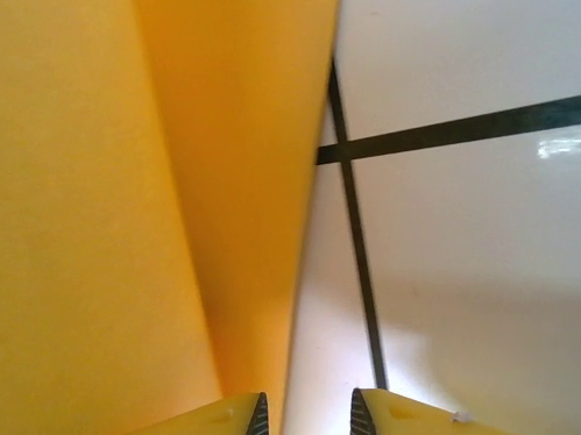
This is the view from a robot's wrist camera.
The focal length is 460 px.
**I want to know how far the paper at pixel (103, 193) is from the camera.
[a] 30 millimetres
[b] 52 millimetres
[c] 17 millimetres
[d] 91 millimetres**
[d] 91 millimetres

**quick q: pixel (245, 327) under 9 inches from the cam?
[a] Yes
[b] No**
[a] Yes

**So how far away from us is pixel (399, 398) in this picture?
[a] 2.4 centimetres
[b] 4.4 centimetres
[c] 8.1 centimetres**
[c] 8.1 centimetres

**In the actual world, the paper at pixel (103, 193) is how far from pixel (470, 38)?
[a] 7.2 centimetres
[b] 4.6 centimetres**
[a] 7.2 centimetres

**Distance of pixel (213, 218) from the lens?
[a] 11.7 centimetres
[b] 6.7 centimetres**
[a] 11.7 centimetres

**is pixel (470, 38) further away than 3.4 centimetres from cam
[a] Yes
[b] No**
[a] Yes

